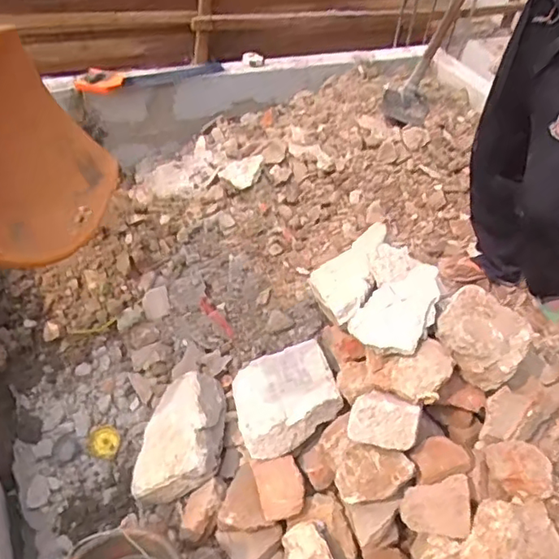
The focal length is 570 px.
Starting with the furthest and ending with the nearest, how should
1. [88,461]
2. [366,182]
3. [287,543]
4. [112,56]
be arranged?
[112,56] > [366,182] > [88,461] > [287,543]

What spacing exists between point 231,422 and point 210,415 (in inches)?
2.61

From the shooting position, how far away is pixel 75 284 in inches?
54.73

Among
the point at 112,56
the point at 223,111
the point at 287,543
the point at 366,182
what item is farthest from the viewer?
the point at 112,56

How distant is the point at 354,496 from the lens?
94.7 cm

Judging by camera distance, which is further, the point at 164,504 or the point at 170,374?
the point at 170,374

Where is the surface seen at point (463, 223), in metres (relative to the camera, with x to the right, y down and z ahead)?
(0.522, -0.160, 1.616)

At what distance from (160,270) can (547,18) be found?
0.984 m

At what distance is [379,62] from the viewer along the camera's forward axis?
6.735 feet

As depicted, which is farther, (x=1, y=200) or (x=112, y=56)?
(x=112, y=56)

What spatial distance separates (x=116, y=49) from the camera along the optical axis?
2208 mm

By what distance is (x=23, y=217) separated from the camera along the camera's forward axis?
1061 mm

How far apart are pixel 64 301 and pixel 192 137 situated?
0.832 metres

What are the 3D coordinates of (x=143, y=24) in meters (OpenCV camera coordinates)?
(-0.517, -0.967, 2.163)

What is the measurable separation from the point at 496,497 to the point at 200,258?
829 mm

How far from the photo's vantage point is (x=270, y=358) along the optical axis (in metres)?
1.103

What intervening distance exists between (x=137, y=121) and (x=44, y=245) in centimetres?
94.1

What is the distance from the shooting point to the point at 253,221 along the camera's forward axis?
1518 millimetres

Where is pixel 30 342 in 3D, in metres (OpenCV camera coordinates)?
(-0.592, 0.150, 1.355)

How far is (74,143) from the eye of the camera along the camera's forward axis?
3.828ft

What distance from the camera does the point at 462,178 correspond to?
165.0 cm

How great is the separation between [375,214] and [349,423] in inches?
32.71

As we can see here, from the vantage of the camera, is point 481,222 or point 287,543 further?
point 481,222
